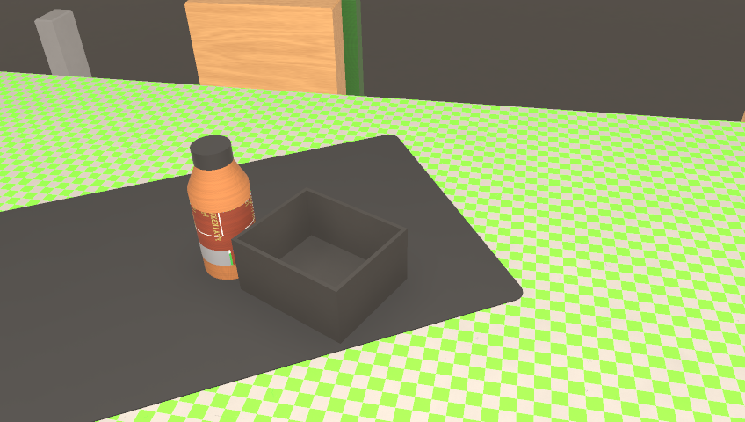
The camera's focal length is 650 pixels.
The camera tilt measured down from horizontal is 35°.
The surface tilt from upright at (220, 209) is 1°.
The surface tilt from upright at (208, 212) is 1°.
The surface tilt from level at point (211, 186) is 65°.
